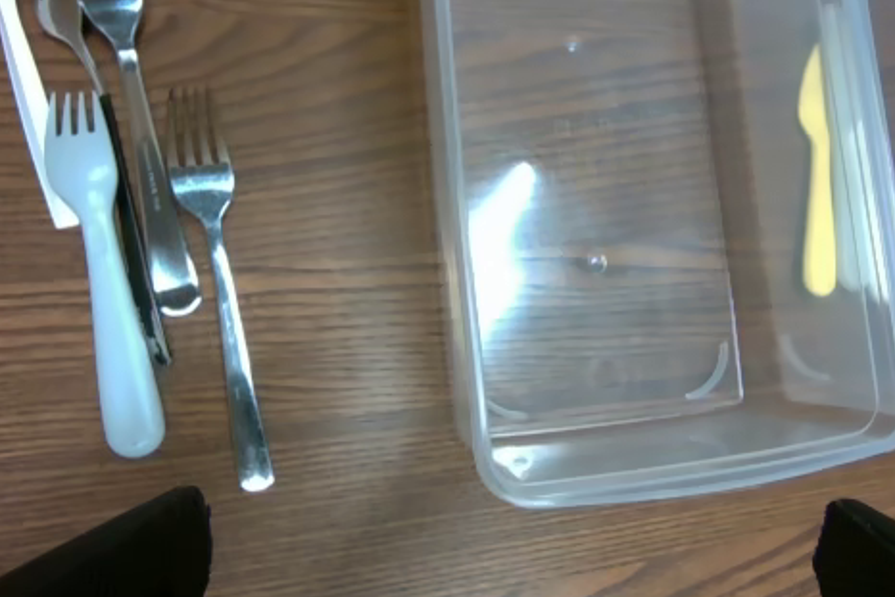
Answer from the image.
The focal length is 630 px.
Prompt: Suppose a light puff of air blows the yellow knife at pixel (815, 225) slightly toward the camera's left. Do the yellow knife at pixel (815, 225) and the fork at pixel (200, 177) end up closer together or further apart?
Response: closer together

Prompt: Told to pick the object farther right in the photo, which should the robot choose: the yellow knife at pixel (815, 225) or the thin utensil at pixel (81, 167)?
Response: the yellow knife

Prompt: From the camera's view, which way would the thin utensil at pixel (81, 167) have to be slid to move it away from the gripper, left or right?
Response: left

